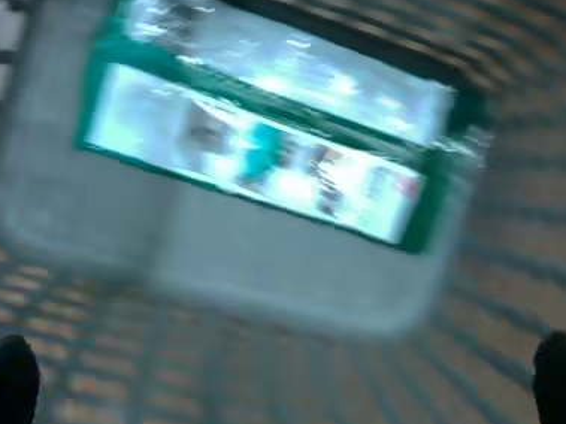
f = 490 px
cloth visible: No
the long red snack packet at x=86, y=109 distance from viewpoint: No long red snack packet in view
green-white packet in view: Yes
